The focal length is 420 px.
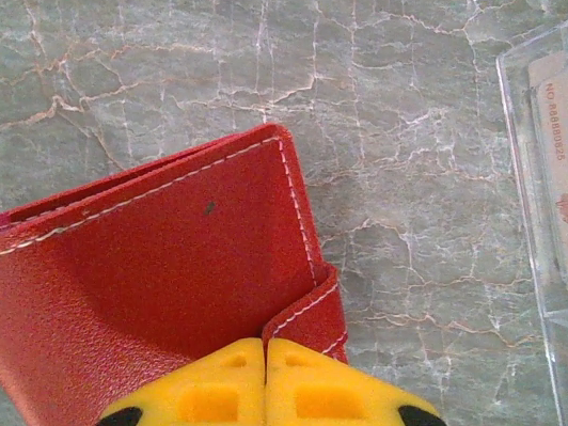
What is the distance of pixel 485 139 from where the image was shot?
15.8cm

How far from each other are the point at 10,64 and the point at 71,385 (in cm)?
14.8

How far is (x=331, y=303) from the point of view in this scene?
106mm

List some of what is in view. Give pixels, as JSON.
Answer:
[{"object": "clear tray", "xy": [517, 142]}]

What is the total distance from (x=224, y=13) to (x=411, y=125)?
8.4 centimetres

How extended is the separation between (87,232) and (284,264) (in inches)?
1.76

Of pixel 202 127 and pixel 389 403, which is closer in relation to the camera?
pixel 389 403

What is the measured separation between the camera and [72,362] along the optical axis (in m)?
0.08

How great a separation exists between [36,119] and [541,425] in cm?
23.8

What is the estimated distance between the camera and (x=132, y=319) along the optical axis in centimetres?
8.3

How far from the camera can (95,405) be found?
0.279ft

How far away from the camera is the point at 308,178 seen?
0.16 meters

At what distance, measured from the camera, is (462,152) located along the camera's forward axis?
0.16m

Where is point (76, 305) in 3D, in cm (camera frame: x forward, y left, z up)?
(7.7, 3.9, -1.8)

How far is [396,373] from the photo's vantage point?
0.17 m

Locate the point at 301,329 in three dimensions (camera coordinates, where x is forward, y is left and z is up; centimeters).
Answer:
(10.1, -0.4, -2.8)

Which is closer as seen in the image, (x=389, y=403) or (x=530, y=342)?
(x=389, y=403)
